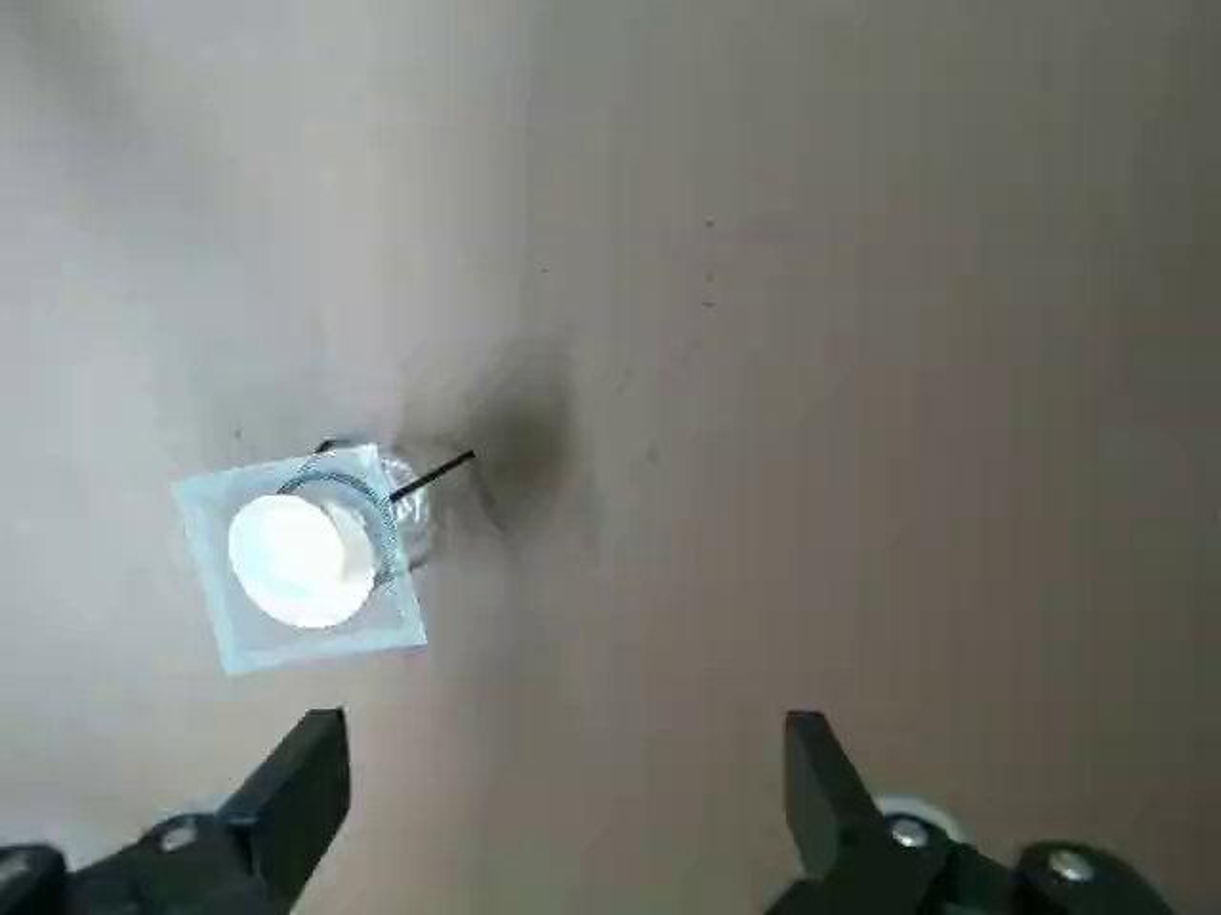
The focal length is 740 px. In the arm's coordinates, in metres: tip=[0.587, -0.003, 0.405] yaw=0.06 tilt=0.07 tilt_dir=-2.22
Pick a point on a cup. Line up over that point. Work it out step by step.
Cup: pixel (302, 546)
Going straight down, the gripper lands at: (628, 442)
Error right in the picture ~ -0.183 m
Error up in the picture ~ -0.038 m
Picture right, in the arm's axes = (cos(yaw), sin(yaw)) = (cos(0.06), sin(0.06)) = (0.998, 0.060)
Picture up, in the arm's axes = (-sin(yaw), cos(yaw)) = (-0.060, 0.998)
Move = error right * picture right + error up * picture up = -0.183 * (0.998, 0.060) + (-0.038) * (-0.060, 0.998) = (-0.180, -0.049) m
Goal = tip + move = (0.587, -0.003) + (-0.180, -0.049) = (0.407, -0.052) m
Distance to move = sqrt((-0.180)**2 + (-0.049)**2) = 0.187 m
Already lined up (within 0.02 m)? 0.187 >= 0.02, so no
